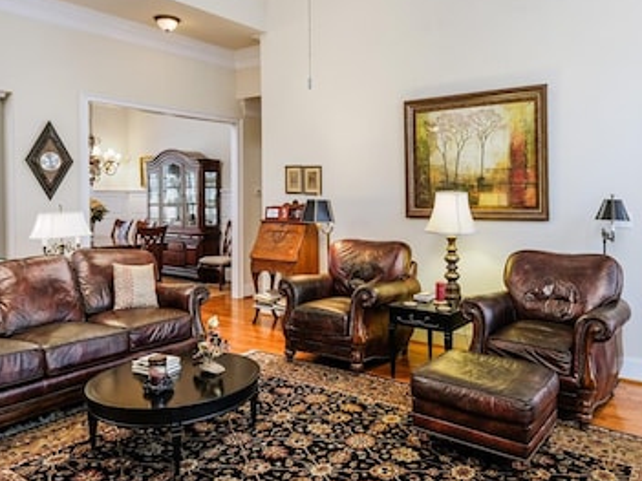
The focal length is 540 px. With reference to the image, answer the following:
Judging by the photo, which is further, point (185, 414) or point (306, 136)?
point (306, 136)

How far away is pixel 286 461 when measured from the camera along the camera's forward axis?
2.95 metres

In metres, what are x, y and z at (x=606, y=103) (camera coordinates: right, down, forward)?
(2.32, -1.11, 4.06)

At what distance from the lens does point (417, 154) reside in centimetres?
520

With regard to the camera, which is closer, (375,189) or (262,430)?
(262,430)

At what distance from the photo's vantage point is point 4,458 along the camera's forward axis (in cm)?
324

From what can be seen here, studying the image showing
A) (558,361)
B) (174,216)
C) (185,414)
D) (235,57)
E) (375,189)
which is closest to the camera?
(185,414)

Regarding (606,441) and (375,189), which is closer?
(606,441)

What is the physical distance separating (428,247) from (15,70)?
14.5 ft

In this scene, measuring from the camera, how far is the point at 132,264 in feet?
15.6

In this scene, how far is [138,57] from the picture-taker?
6524 millimetres

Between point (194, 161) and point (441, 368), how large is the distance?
23.2 feet

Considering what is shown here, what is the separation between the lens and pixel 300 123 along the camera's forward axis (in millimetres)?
6205

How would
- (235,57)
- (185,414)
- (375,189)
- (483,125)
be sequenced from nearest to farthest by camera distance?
1. (185,414)
2. (483,125)
3. (375,189)
4. (235,57)

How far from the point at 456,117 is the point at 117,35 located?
13.2 ft

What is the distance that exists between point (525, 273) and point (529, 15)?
2.25 metres

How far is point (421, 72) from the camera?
514 centimetres

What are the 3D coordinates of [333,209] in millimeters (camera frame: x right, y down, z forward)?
(170, -352, 5952)

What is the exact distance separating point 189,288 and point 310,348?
1142mm

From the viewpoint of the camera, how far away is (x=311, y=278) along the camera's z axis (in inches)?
198

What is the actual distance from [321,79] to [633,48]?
321 cm

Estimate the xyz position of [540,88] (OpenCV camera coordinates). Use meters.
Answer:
(1.89, -1.30, 4.34)

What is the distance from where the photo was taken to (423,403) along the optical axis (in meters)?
2.99
